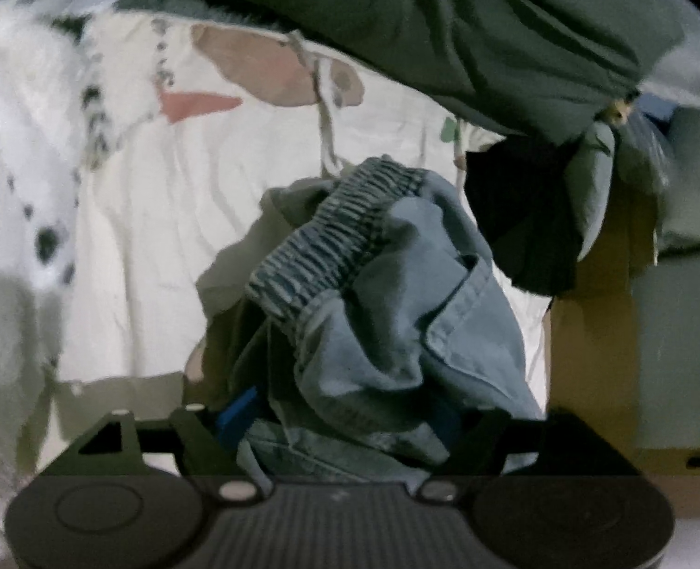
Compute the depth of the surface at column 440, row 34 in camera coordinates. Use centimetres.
approx. 31 cm
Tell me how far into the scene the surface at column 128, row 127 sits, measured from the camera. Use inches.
approx. 7 in
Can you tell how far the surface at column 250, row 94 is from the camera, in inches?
approx. 10 in
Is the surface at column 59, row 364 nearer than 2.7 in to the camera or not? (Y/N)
N
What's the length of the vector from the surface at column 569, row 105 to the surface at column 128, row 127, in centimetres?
approx. 55 cm
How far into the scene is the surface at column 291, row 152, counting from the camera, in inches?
approx. 11 in
